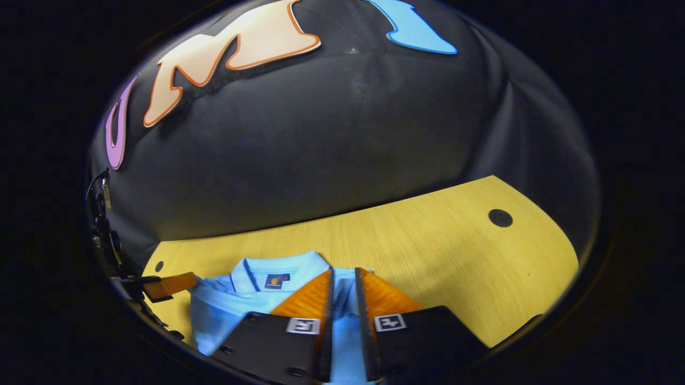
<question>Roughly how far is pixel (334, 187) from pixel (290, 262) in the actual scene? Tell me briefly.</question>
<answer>Approximately 15.8 cm.</answer>
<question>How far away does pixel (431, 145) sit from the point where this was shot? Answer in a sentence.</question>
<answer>The camera is 28.1 cm from pixel (431, 145).</answer>
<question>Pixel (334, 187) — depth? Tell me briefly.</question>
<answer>Approximately 29.1 cm.</answer>
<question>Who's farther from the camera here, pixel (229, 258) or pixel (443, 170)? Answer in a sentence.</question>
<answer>Pixel (443, 170) is farther.</answer>
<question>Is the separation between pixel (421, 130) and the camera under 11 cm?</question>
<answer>No</answer>
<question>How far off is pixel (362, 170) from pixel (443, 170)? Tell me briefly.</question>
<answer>About 18.8 cm, straight-line.</answer>
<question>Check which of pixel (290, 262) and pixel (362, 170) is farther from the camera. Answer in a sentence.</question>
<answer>The farther one is pixel (362, 170).</answer>
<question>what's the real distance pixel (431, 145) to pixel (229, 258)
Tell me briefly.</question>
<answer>About 45.3 cm.</answer>
